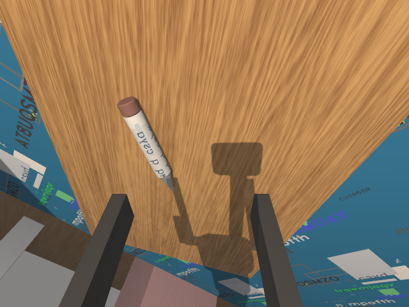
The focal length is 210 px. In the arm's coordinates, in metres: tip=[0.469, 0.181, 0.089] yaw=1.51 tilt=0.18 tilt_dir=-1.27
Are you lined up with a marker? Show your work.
Marker: at (146, 139)
Where the gripper would land: (213, 122)
Offset right in the picture ≈ -0.060 m
Offset up in the picture ≈ -0.015 m
Picture right, in the arm's axes = (cos(yaw), sin(yaw)) = (cos(1.51), sin(1.51)) = (0.061, 0.998)
Picture up, in the arm's axes = (-sin(yaw), cos(yaw)) = (-0.998, 0.061)
Move = offset right × picture right + offset up × picture up = -0.060 × (0.061, 0.998) + (-0.015) × (-0.998, 0.061) = (0.011, -0.061) m
New position = tip + move = (0.469, 0.181) + (0.011, -0.061) = (0.480, 0.120) m
Distance to move = √(0.011² + (-0.061)²) = 0.062 m
Lined up (within 0.02 m)? 0.062 ≥ 0.02, so no
